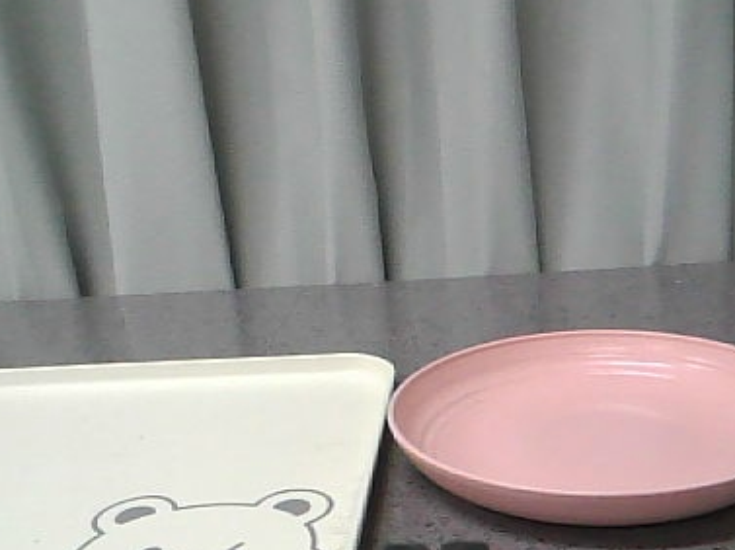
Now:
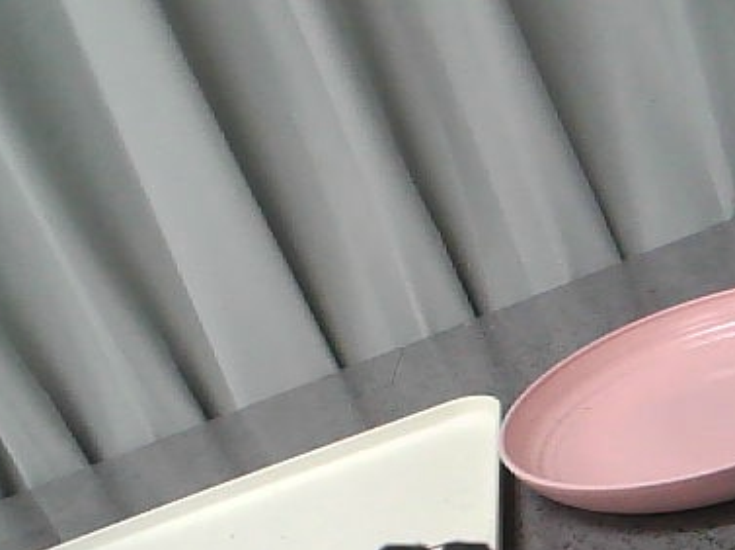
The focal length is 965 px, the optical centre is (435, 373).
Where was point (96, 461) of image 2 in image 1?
out of view
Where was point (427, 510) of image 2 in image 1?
[298, 452]
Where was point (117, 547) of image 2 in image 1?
out of view
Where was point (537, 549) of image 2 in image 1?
[398, 520]
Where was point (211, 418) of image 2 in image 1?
[86, 295]
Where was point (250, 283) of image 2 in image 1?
[170, 174]
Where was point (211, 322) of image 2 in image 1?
[117, 199]
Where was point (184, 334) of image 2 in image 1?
[84, 202]
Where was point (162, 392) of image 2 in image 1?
[43, 254]
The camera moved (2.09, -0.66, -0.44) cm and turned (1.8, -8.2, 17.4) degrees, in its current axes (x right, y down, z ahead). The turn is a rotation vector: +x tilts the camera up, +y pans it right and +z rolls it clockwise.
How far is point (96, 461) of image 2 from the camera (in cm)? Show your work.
Match in image 1: out of view, so can't triangulate
Depth ≈ 89.2 cm
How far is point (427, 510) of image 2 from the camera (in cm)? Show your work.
Match in image 1: (298, 452)
Lens distortion: small
With the camera's turn undone = (298, 452) rotated by (-1.8, 8.2, -17.4) degrees = (469, 498)
Parallax in x = 469 - 427 = 42 px
Pixels from centre = 469 - 435 = 34 px
Depth = (focal length · move right - pixels from centre · move ahead) / parallax = (965 · 2.09 - 34 · (-0.44)) / 42 = (2016.85 - (-14.96)) / 42 = 2031.81 / 42 = 48.4 cm
